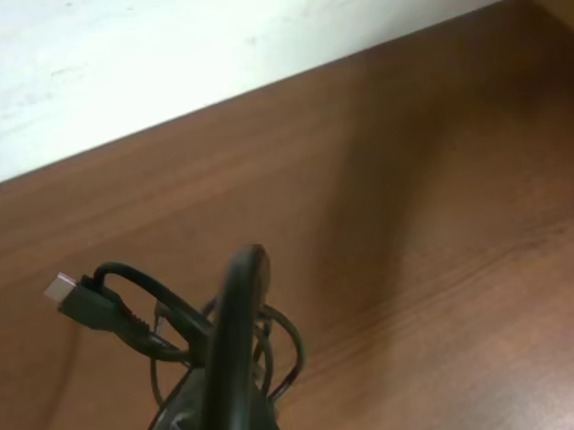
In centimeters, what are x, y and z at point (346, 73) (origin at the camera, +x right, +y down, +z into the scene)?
(9.6, -23.7, 82.2)

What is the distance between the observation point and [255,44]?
689 mm

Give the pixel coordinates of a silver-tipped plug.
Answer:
(69, 296)

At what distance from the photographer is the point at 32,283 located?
545 millimetres

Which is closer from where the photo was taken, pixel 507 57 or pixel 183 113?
pixel 183 113

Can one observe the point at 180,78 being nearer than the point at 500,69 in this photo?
Yes

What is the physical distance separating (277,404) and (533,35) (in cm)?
83.5

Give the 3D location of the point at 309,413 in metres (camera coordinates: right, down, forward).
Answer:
(0.024, 0.219, 0.525)

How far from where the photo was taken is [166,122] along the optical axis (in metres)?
0.708

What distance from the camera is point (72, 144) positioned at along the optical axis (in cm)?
63.2

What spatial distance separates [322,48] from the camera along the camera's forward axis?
79.1 centimetres

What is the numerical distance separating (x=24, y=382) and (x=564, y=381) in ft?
2.049

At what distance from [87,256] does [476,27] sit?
31.97 inches

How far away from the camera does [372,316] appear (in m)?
0.598

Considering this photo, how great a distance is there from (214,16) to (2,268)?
41.5 centimetres

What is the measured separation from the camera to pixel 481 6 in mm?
970

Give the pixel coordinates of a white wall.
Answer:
(54,66)

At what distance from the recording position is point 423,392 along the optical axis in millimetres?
560

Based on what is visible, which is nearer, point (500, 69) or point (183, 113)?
point (183, 113)
